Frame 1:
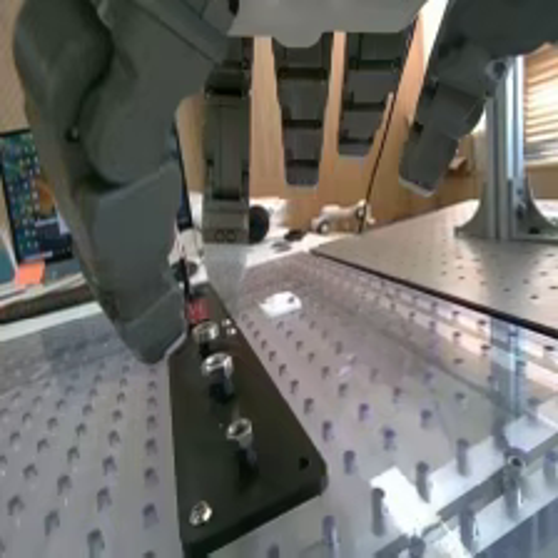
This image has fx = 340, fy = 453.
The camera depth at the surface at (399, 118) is 129 in.
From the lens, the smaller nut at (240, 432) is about 7 in away.
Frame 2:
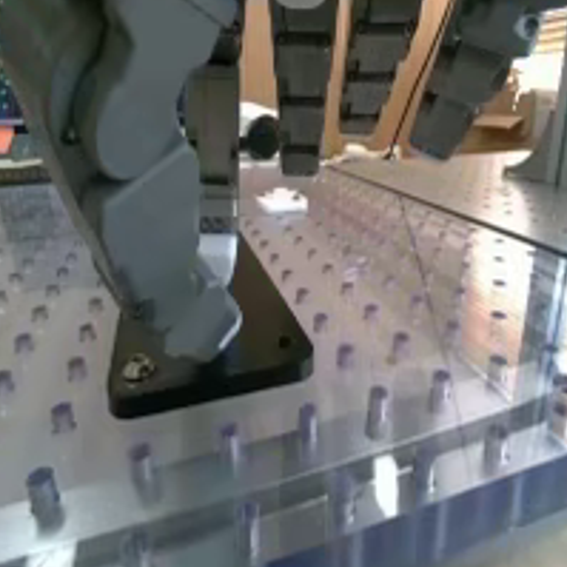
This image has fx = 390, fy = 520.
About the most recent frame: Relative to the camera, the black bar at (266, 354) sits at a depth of 5 in.
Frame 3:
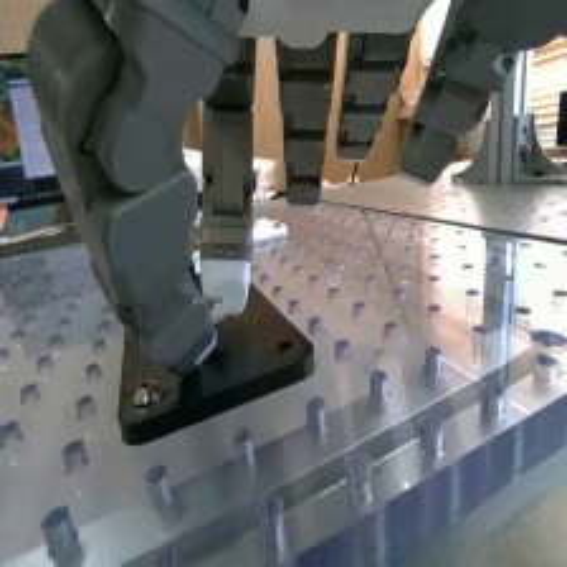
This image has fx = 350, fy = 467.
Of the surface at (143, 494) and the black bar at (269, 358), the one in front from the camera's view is the surface at (143, 494).
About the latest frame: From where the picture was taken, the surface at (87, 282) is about 11 in away.
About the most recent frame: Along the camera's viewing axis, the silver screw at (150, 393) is 5 in out.
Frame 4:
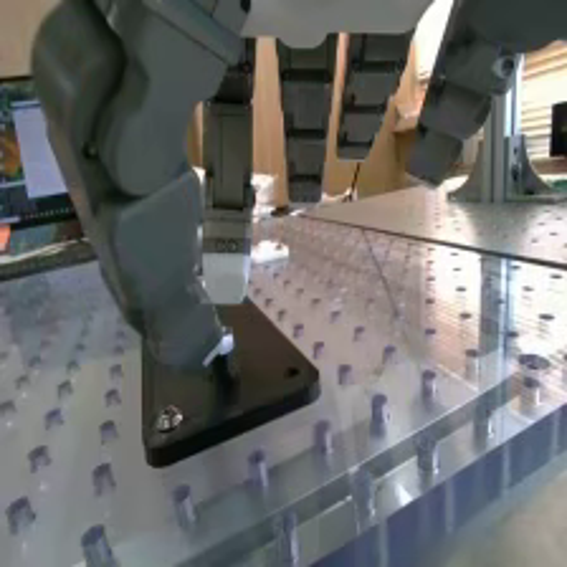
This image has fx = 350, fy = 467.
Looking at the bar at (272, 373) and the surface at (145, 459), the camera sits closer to the surface at (145, 459).
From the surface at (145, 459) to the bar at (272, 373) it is 2 in.
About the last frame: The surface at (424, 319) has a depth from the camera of 7 in.
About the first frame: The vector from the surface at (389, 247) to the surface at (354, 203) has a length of 107 in.
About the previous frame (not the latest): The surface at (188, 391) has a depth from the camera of 5 in.
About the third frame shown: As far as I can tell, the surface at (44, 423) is 5 in from the camera.
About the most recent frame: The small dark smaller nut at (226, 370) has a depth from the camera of 6 in.
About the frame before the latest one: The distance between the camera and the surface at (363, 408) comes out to 4 in.
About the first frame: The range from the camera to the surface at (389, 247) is 21 in.
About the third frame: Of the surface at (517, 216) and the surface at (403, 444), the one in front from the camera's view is the surface at (403, 444).
